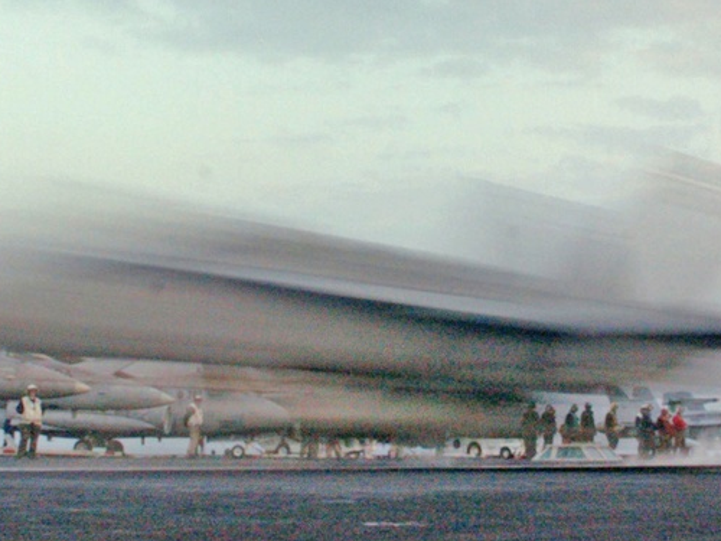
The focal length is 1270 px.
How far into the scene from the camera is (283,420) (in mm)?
18371

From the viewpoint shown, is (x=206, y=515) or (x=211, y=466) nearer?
(x=206, y=515)

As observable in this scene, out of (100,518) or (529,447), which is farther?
(529,447)

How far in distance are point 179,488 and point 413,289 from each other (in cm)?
903

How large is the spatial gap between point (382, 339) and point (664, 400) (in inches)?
1178

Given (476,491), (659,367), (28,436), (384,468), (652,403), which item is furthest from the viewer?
(652,403)

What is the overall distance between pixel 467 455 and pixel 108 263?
11.5 m

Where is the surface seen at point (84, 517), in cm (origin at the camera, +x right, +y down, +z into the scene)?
(-121, 108, 582)

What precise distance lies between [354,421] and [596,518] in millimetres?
10442

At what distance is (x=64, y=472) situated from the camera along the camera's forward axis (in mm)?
12305

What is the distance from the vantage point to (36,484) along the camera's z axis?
9.35 meters

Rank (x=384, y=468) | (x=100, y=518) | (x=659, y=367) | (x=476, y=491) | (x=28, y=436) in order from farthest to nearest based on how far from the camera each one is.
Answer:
1. (x=28, y=436)
2. (x=659, y=367)
3. (x=384, y=468)
4. (x=476, y=491)
5. (x=100, y=518)

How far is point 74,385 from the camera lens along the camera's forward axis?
81.8 ft

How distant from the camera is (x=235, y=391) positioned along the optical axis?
1618 centimetres

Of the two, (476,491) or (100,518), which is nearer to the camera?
(100,518)

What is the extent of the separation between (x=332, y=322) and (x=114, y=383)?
12072mm

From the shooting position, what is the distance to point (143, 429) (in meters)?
29.3

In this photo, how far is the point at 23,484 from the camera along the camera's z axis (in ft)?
30.7

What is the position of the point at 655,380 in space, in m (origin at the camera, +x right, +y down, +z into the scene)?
(4.38, 1.64, 18.68)

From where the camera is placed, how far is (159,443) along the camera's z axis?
3459 centimetres

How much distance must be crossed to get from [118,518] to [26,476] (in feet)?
18.1

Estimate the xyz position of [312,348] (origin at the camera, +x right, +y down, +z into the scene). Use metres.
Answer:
(-0.58, 0.96, 15.91)

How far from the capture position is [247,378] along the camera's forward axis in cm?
1622
